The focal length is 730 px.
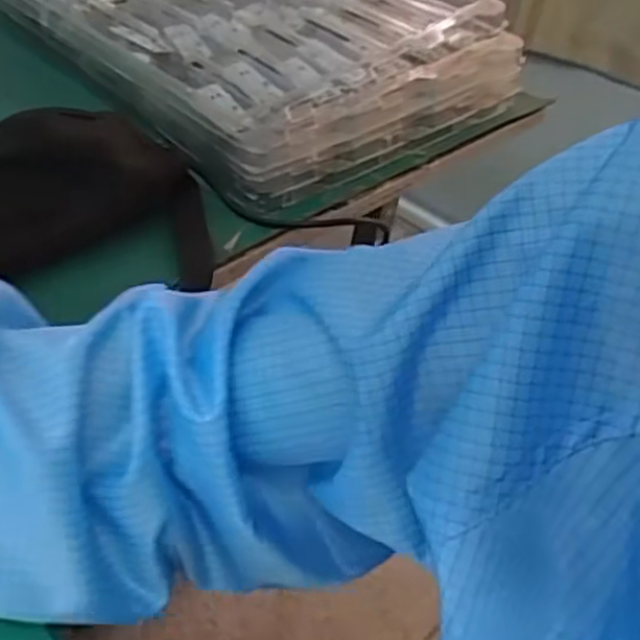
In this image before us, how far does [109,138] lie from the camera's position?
17.95 inches

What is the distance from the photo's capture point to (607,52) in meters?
1.371

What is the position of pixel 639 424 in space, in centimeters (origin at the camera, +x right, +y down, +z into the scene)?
(10.0, 3.2, 26.1)

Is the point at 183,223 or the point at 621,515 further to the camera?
the point at 183,223

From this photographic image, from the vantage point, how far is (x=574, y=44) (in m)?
1.429

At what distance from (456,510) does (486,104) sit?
0.493m

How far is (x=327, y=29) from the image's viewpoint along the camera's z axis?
0.632 meters

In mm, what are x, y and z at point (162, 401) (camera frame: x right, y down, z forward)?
(-75, 38, 344)

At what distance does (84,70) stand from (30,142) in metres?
0.232

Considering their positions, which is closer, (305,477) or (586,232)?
(586,232)

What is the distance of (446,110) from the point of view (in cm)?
62.6

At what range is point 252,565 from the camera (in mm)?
380

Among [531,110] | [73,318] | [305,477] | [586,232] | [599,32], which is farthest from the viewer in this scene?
[599,32]

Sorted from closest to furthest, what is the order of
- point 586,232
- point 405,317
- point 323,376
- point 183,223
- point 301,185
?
point 586,232 < point 405,317 < point 323,376 < point 183,223 < point 301,185

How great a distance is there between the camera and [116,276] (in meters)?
0.454

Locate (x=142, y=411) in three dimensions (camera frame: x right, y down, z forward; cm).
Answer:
(-8.2, 4.2, 33.2)

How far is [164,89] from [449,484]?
15.26 inches

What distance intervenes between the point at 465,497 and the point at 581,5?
145.7cm

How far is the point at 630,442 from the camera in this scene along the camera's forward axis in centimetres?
26.5

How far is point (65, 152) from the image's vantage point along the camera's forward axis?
0.436m

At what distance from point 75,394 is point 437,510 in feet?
0.504

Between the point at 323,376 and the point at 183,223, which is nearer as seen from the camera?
the point at 323,376

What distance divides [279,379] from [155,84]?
0.322 metres
